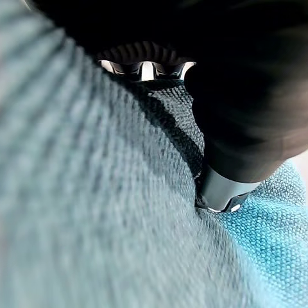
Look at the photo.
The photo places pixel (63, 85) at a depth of 5 cm.
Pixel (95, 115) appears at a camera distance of 5 cm.
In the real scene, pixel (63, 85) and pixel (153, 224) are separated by 5 cm, point to point.
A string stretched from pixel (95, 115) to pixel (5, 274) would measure 4 cm.
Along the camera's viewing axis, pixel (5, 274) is 3 cm out.
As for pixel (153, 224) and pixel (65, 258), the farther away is pixel (153, 224).
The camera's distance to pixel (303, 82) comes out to 5 cm.
